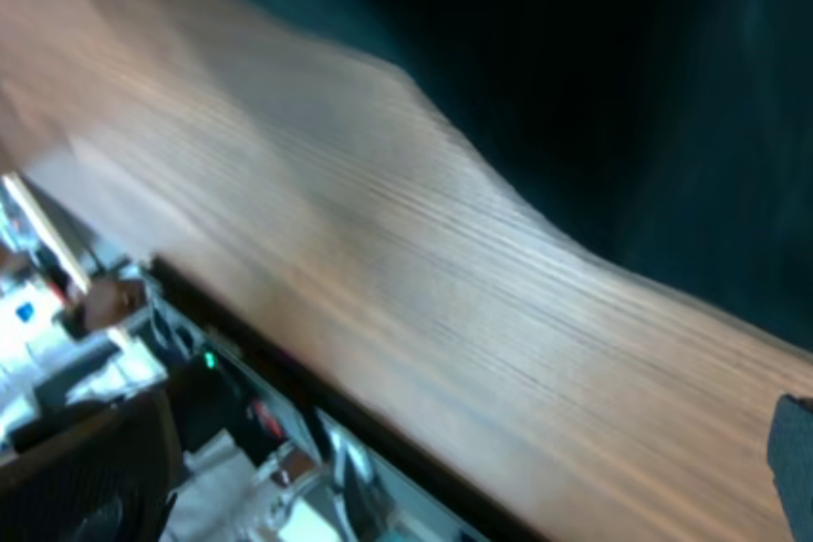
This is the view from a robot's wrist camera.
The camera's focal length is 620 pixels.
(1) Would the hand remain short of the black fabric at x=739, y=83 following a 0.13m forward move along its axis? Yes or no?
Solution: No
(2) In the robot's wrist image, does the tool tip move up or down to aim at the black fabric at x=739, y=83? Use a full sentence.
Solution: In the gripper's camera frame, the direction toward the black fabric at x=739, y=83 is up.
(3) Is the black fabric at x=739, y=83 positioned to the left or right of the gripper in this frame? Use a full sentence.
Solution: Relative to the gripper, the black fabric at x=739, y=83 is on the right.
